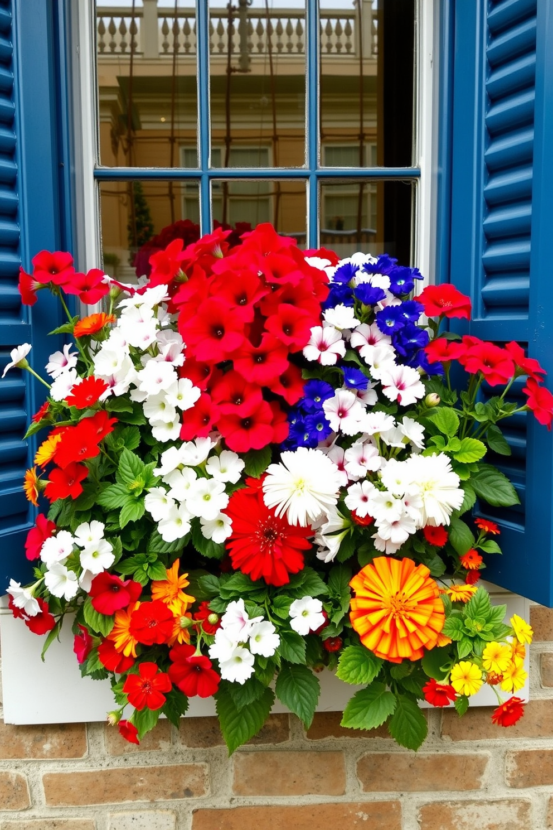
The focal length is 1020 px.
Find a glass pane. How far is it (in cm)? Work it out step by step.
Location: (144, 222)
Edges: (103, 253), (197, 183)
Size in the image = √((197 - 103)² + (253 - 183)²) = 117 px
Physical size ≈ 16.6 cm
Depth = focal length × physical size / size in the image = 1020 × 16.6 / 117 = 144.7 cm
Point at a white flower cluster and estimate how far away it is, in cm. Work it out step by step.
Location: (193, 490)
Edges: (171, 541), (214, 440)
Size in the image = √((214 - 171)² + (541 - 440)²) = 110 px
Physical size ≈ 11.5 cm
Depth = focal length × physical size / size in the image = 1020 × 11.5 / 110 = 106.6 cm
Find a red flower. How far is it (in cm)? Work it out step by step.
Location: (263, 539)
Edges: (234, 492), (289, 580)
Size in the image = √((289 - 234)² + (580 - 492)²) = 104 px
Physical size ≈ 10.8 cm
Depth = focal length × physical size / size in the image = 1020 × 10.8 / 104 = 105.9 cm
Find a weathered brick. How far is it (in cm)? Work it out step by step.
Location: (125, 785)
Edges: (44, 790), (207, 780)
Size in the image = √((207 - 44)² + (790 - 780)²) = 163 px
Physical size ≈ 20.1 cm
Depth = focal length × physical size / size in the image = 1020 × 20.1 / 163 = 125.8 cm
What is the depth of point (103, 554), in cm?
109.1
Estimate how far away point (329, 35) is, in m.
1.464
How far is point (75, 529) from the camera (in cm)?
111.7
